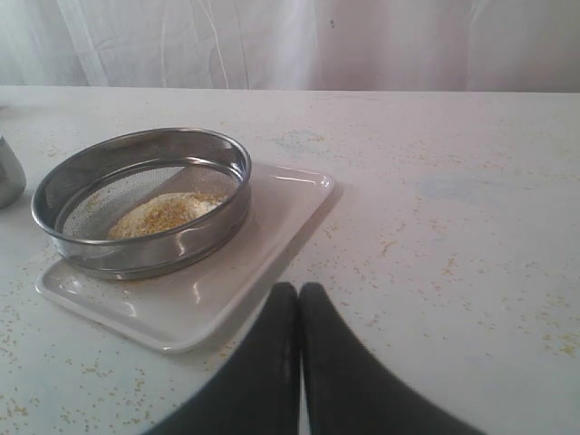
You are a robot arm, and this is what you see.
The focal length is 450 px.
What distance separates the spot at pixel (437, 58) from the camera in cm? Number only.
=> 69.5
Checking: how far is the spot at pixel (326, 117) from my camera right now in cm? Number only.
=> 64.3
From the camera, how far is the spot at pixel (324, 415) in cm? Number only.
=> 6.3
